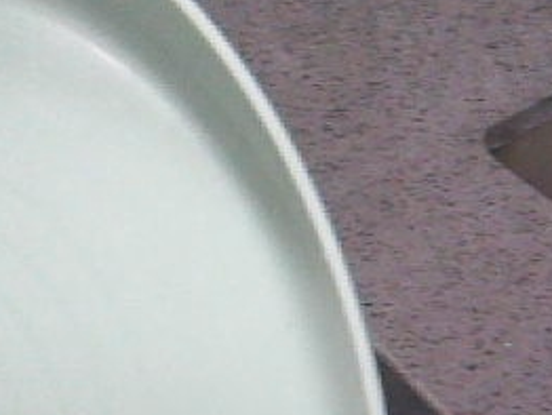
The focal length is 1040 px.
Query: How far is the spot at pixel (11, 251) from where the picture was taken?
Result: About 16.0 centimeters
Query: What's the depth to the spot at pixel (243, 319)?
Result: About 14.7 centimeters
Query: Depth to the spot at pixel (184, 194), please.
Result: About 15.2 centimeters
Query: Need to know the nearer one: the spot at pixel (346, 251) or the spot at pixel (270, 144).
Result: The spot at pixel (270, 144)
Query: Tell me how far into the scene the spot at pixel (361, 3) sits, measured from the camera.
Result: About 58.5 centimeters
